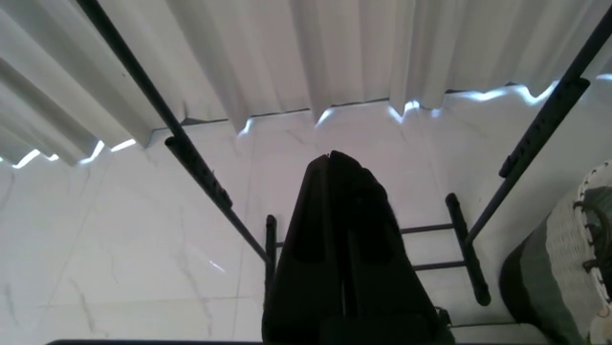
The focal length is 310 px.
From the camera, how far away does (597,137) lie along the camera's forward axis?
126.4cm

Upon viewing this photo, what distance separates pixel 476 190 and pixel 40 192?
208.3 cm

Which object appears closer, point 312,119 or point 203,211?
point 203,211

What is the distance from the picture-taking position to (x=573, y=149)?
125.4cm

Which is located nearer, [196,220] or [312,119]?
[196,220]

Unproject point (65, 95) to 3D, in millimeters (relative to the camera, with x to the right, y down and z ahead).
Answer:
(-1086, -359, 1389)

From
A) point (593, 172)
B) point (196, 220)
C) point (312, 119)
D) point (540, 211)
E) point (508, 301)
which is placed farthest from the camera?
point (312, 119)

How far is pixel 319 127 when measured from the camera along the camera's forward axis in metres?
1.52

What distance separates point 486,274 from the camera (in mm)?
1048

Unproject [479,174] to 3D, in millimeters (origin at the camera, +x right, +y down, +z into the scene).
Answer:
(717, 2, 1261)

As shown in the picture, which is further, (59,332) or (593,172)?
(59,332)

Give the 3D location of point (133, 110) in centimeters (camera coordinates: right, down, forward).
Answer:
(-87.3, -32.4, 156.9)

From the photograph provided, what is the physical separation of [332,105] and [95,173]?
4.193 ft

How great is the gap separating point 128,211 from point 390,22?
1398 millimetres

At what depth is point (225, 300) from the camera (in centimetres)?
114.3

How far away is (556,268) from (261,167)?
1108 millimetres

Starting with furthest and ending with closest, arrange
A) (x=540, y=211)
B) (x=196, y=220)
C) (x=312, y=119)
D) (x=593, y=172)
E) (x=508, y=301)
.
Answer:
(x=312, y=119) > (x=196, y=220) > (x=540, y=211) > (x=508, y=301) > (x=593, y=172)

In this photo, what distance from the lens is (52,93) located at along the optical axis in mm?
1349

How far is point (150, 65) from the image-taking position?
135.0cm

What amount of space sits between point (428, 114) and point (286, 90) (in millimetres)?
687

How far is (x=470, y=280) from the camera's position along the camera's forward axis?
1.04 meters

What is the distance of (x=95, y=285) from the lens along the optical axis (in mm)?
1254

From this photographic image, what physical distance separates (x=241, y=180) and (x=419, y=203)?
30.60 inches
